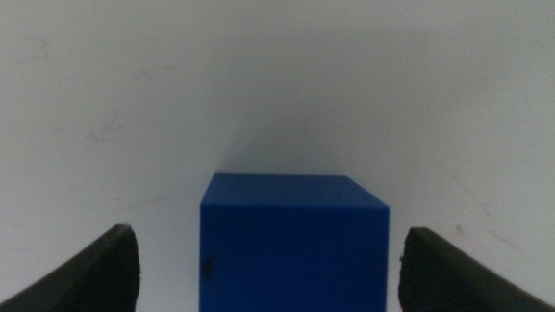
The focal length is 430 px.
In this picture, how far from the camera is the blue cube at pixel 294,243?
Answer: 114 millimetres
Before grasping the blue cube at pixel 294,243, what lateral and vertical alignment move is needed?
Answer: Right by 6 millimetres, up by 6 millimetres
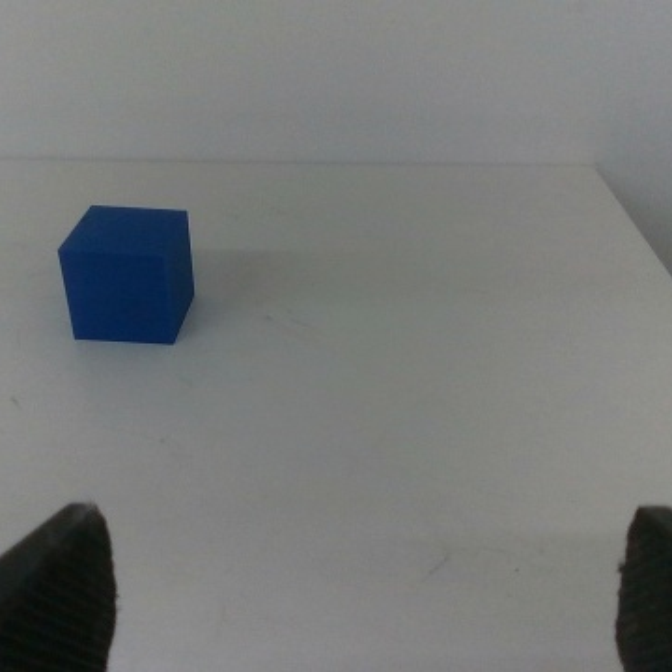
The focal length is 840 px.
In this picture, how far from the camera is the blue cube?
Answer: 407 millimetres
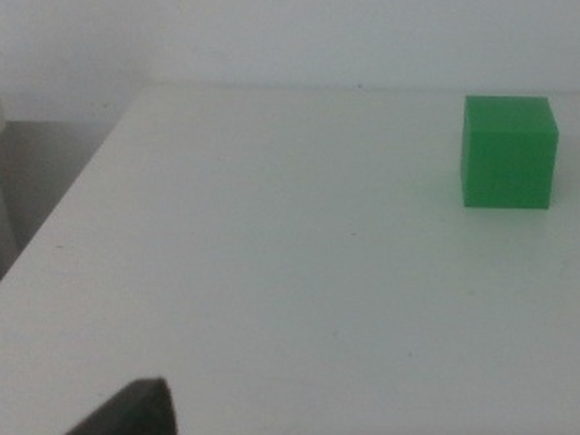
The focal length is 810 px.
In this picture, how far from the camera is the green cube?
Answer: 474 millimetres
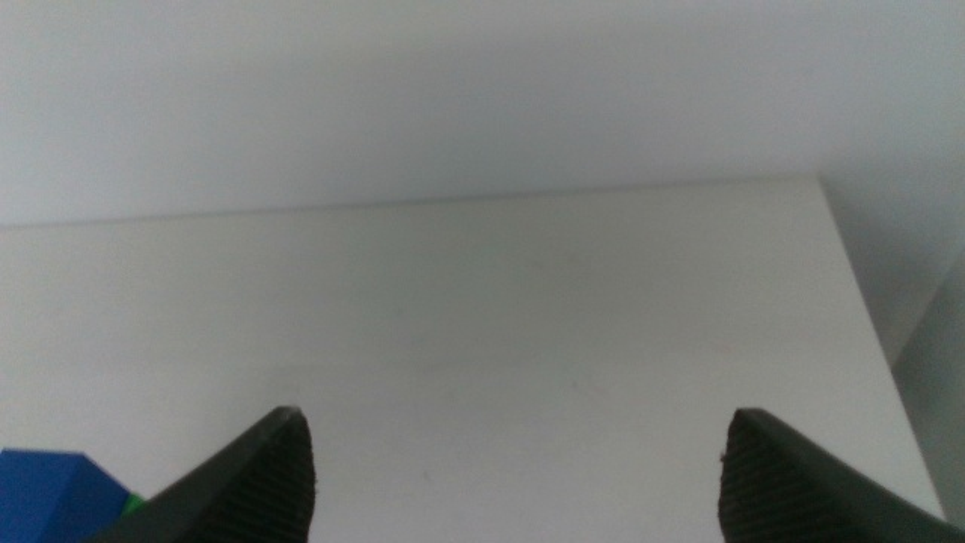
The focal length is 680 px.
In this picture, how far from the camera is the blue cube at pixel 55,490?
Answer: 363 millimetres
